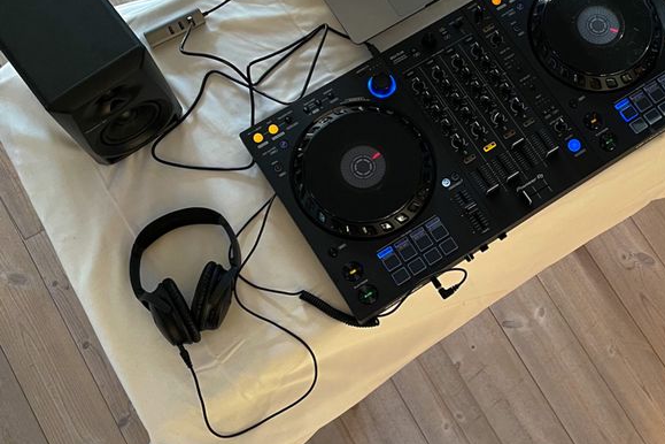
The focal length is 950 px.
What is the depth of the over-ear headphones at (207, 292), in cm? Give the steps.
Edges: (181, 208), (181, 350)
Physical span: about 18.4 cm
Span in pixels = 350 - 208 = 142 px
Depth = focal length * physical span / span in pixels = 950 * 18.4 / 142 = 123.1 cm
